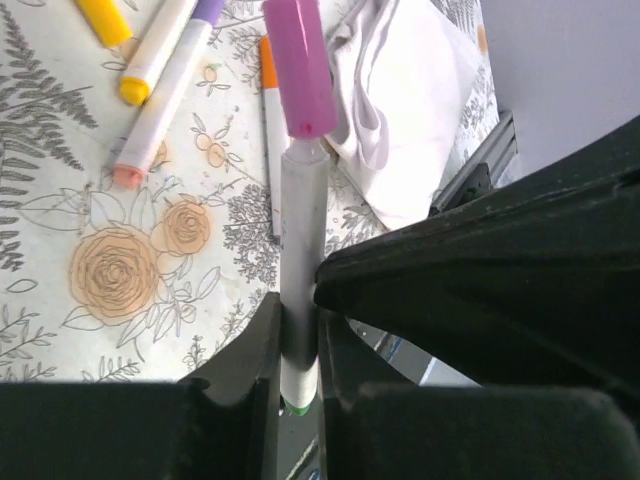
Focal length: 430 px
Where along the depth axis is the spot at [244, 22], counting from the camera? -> 24.4 centimeters
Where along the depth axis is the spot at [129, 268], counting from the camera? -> 18.4 centimeters
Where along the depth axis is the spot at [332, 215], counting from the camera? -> 30.8 centimeters
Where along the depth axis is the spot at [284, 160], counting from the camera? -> 10.7 centimeters
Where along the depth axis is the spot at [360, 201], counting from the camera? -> 33.8 centimeters
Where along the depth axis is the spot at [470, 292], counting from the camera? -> 10.1 centimeters
